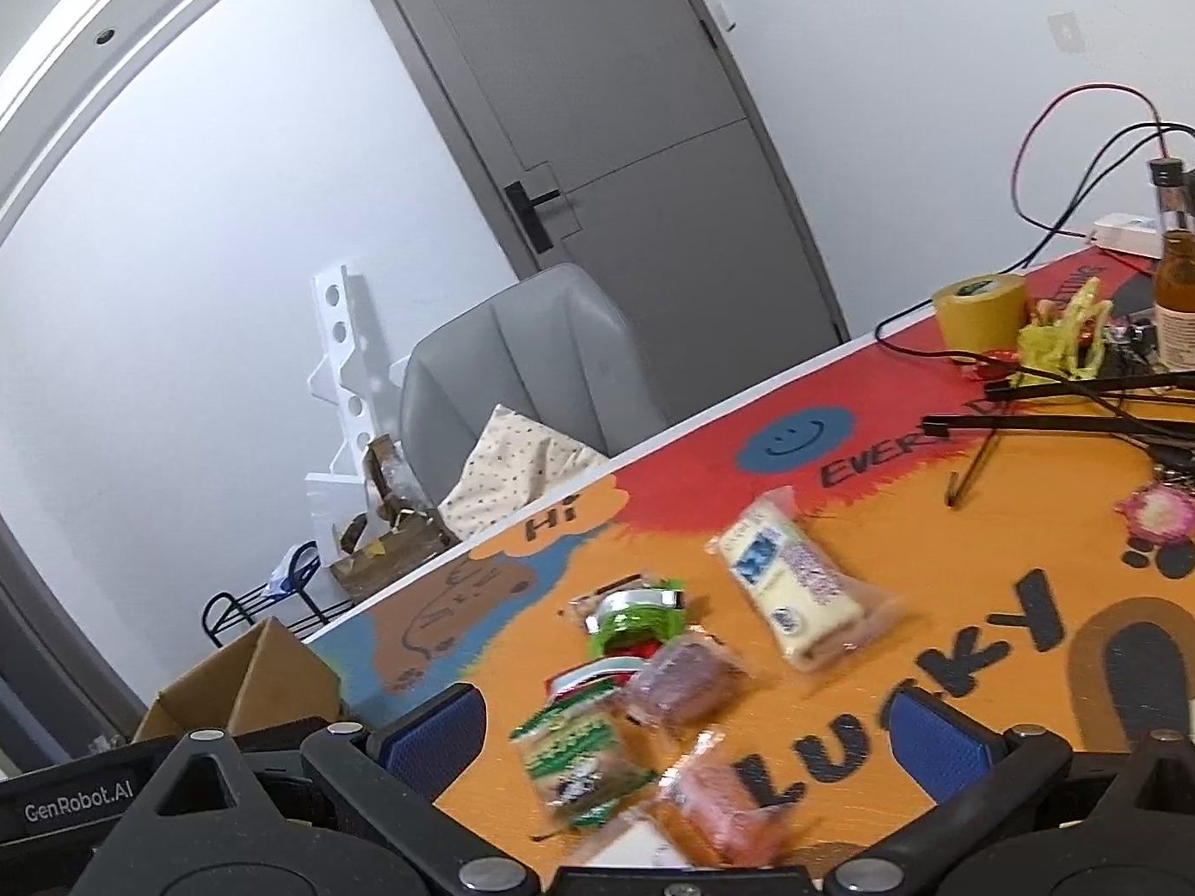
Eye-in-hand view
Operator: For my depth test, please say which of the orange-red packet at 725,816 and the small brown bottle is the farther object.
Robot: small brown bottle
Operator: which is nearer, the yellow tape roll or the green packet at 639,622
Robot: green packet
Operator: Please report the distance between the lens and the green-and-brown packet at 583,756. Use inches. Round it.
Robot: 11
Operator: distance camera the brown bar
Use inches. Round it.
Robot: 11
